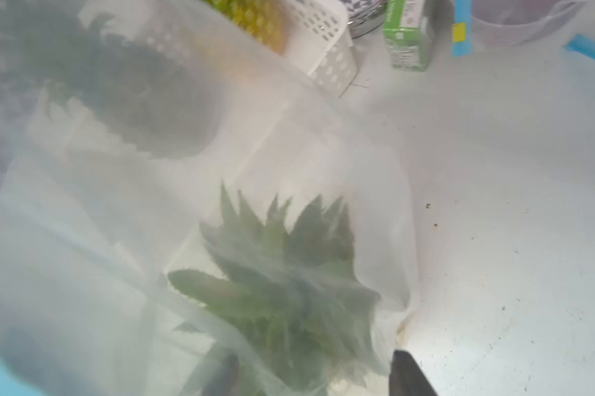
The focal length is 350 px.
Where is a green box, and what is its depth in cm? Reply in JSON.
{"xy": [407, 21], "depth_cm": 29.5}
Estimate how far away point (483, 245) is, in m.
0.278
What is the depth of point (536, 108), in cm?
28.1
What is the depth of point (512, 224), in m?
0.273
